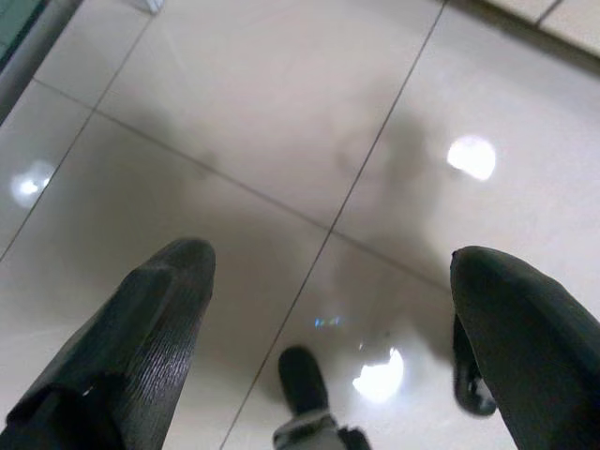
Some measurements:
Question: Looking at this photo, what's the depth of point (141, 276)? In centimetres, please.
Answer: roughly 7.5 cm

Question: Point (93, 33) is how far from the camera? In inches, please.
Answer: roughly 28.6 in

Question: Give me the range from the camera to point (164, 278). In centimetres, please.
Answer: roughly 7.3 cm

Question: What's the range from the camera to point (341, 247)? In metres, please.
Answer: roughly 0.665 m

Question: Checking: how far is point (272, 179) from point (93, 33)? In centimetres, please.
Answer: roughly 46.0 cm

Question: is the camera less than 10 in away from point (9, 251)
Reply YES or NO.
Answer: NO

